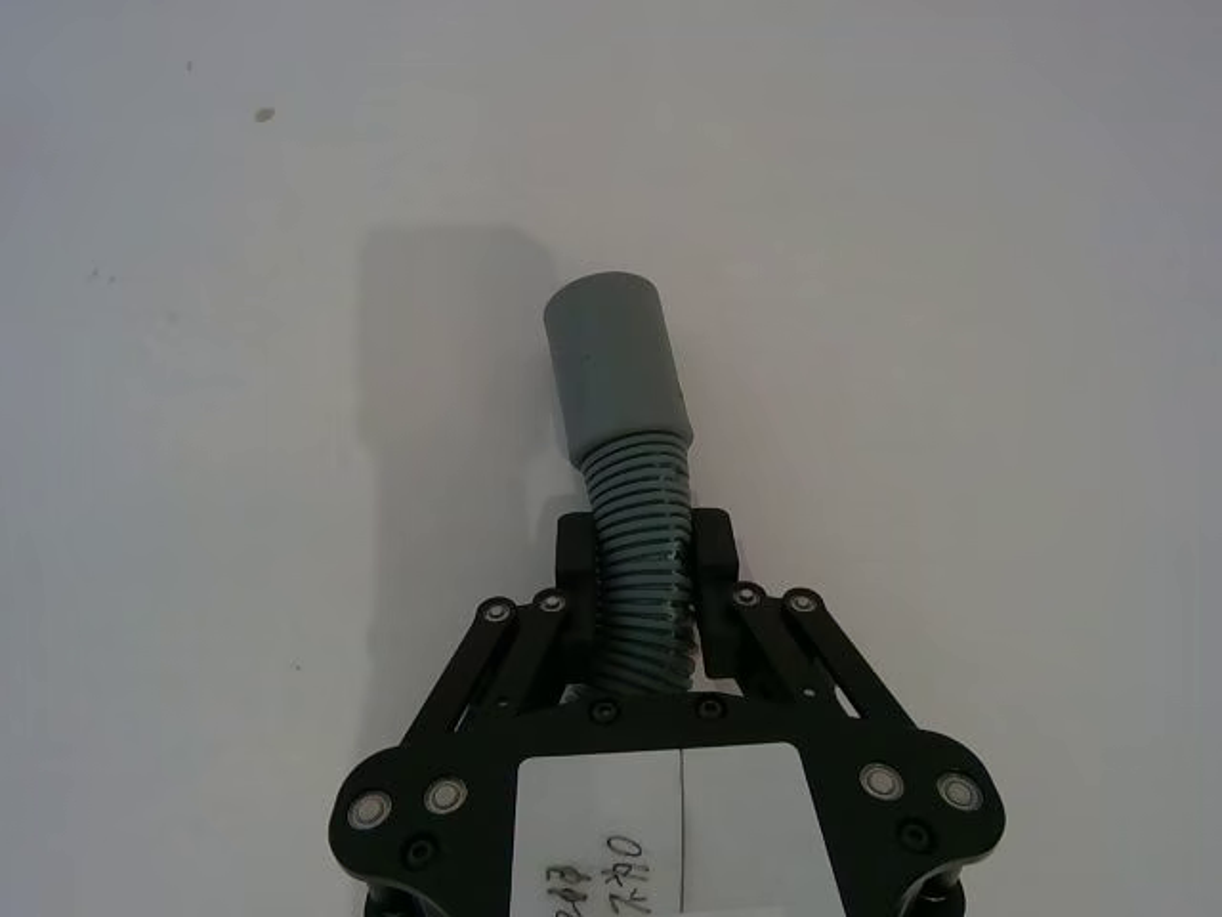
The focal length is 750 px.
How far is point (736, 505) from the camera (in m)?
0.20
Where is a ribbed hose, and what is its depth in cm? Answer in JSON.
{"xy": [634, 472], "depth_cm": 16.7}
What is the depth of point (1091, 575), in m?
0.19
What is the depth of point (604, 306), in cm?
17.7
